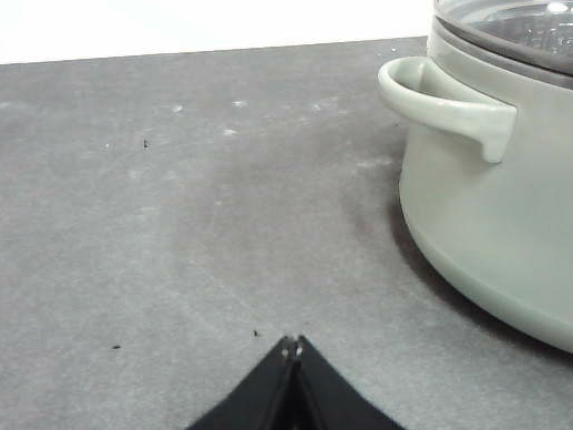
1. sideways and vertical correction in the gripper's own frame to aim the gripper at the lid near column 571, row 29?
Aligning the claw with the lid near column 571, row 29 in the gripper's frame takes 0.181 m to the right and 0.092 m up.
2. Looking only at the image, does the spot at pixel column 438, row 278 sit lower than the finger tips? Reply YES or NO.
NO.
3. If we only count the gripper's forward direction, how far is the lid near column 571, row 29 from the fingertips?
Approximately 0.244 m.
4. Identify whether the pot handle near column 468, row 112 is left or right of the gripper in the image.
Right.
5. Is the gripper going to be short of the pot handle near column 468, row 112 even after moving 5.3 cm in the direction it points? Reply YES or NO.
YES
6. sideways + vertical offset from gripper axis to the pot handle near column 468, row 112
Move the gripper 0.069 m to the right and 0.053 m up.
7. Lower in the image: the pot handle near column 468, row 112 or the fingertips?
In the image, the fingertips appear lower than the pot handle near column 468, row 112.
